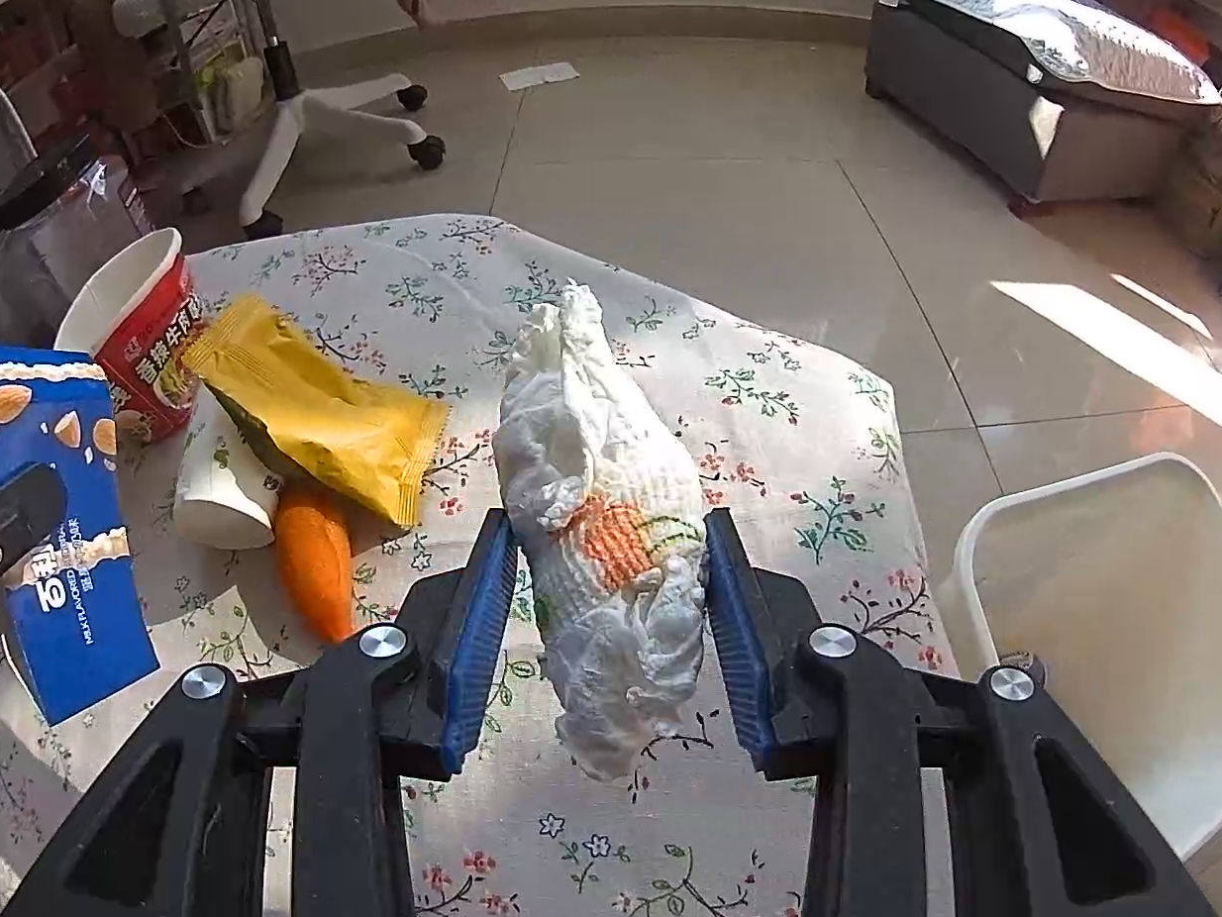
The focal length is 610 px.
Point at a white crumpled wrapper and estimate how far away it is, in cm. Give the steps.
Pixel: (601, 524)
Edge pixels: (522, 548), (704, 504)
Span in the image = √((704 − 522)² + (548 − 504)²) = 187 px
Physical span ≈ 3.4 cm
Depth = focal length × physical span / span in the image = 610 × 3.4 / 187 = 11.1 cm
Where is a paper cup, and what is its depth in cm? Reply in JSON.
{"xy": [215, 484], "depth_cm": 21.8}
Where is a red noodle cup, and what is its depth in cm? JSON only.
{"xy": [136, 336], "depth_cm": 25.1}
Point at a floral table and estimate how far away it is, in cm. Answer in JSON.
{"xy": [811, 425], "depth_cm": 28.1}
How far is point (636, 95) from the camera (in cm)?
117.4
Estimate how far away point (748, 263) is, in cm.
78.8
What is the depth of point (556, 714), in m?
0.20
